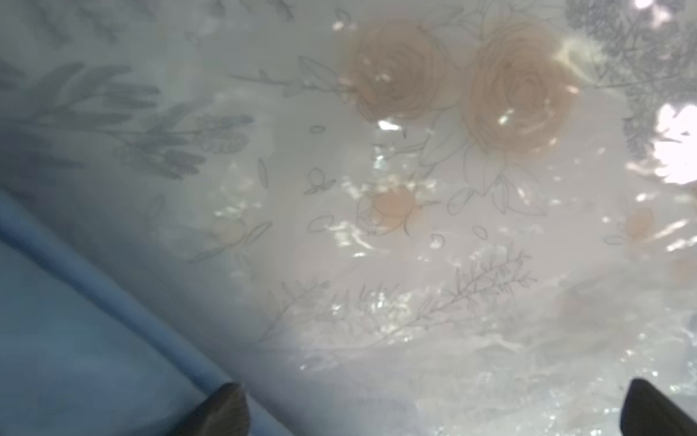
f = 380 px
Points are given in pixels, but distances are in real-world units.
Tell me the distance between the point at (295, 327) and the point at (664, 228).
15.3 cm
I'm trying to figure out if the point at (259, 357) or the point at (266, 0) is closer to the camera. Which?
the point at (266, 0)
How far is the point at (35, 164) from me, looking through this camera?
11.2 cm
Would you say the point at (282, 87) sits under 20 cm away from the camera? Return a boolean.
true
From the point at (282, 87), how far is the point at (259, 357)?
8.2 cm
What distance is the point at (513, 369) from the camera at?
15.7 cm
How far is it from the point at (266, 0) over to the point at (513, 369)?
15.4 cm
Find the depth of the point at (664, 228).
14.2 cm
